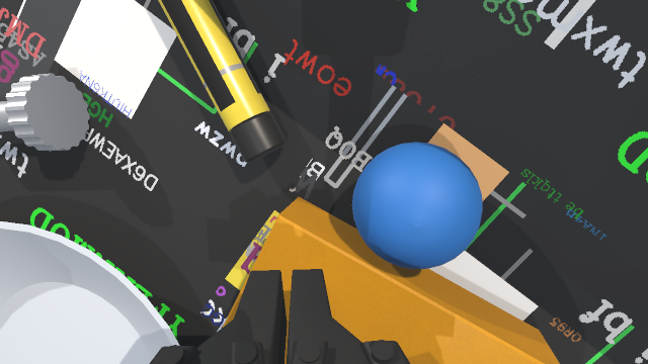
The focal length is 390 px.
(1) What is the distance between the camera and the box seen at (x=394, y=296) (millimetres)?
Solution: It's 123 millimetres away.
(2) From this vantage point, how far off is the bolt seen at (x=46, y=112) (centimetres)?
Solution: About 14.2 centimetres.
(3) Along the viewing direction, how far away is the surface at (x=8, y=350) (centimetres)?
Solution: Roughly 19.1 centimetres.
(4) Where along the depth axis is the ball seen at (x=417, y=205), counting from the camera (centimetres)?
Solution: Depth: 10.4 centimetres.
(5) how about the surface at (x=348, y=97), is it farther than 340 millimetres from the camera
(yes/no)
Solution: no
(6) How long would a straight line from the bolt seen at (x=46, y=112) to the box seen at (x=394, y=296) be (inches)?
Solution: roughly 5.5 inches
